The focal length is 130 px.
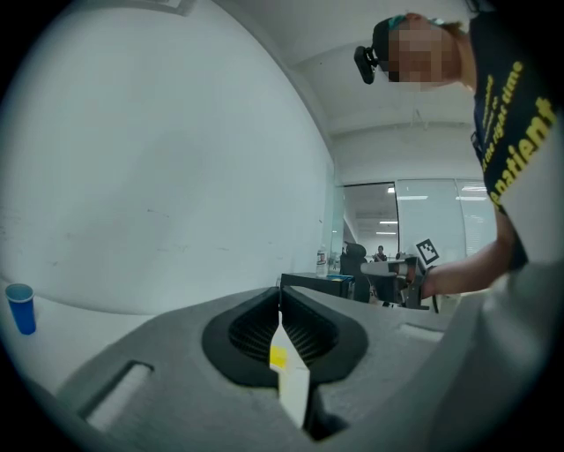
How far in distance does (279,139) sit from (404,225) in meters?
2.144

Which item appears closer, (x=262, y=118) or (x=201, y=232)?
(x=201, y=232)

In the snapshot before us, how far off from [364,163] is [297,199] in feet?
6.799

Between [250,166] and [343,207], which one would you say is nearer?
[250,166]

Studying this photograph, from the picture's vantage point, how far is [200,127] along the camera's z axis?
1.256 feet

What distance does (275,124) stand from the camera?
0.745 metres

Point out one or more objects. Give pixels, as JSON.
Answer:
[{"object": "blue cup", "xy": [19, 308]}]

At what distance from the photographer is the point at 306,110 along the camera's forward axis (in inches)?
46.06

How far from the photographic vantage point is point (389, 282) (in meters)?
0.235

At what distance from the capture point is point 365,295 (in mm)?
1175

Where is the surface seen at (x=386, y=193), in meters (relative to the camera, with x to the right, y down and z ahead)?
(1.838, -0.535, 1.975)

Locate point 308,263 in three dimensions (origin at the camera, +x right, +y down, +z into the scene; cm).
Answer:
(23.7, 36.1, 116.6)

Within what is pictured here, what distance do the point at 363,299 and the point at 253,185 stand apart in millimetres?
1478

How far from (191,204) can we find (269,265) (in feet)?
1.638

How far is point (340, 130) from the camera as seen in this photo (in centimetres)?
222.3

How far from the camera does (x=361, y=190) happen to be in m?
2.215

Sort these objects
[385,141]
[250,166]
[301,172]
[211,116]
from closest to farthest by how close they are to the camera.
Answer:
[211,116] < [250,166] < [301,172] < [385,141]

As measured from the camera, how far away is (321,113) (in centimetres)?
196.3
